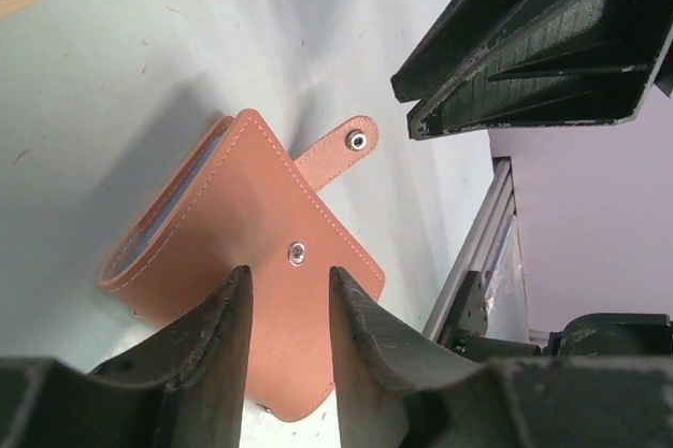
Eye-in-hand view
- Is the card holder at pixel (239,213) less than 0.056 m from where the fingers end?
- Yes.
